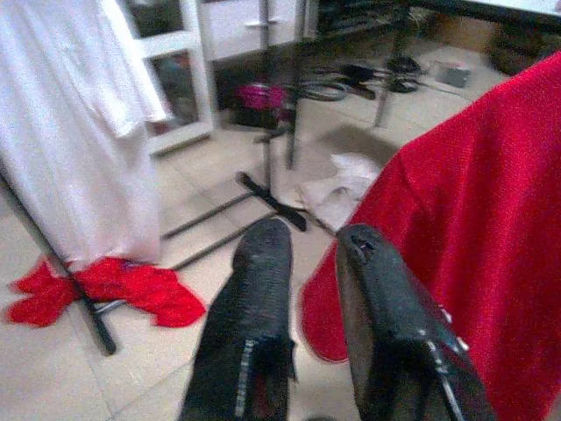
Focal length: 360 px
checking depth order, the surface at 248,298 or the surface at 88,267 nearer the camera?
The surface at 248,298
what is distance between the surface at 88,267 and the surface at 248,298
Approx. 1018 mm
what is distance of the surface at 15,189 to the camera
Approx. 774 mm
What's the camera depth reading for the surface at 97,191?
Approx. 826 mm
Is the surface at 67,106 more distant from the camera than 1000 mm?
No
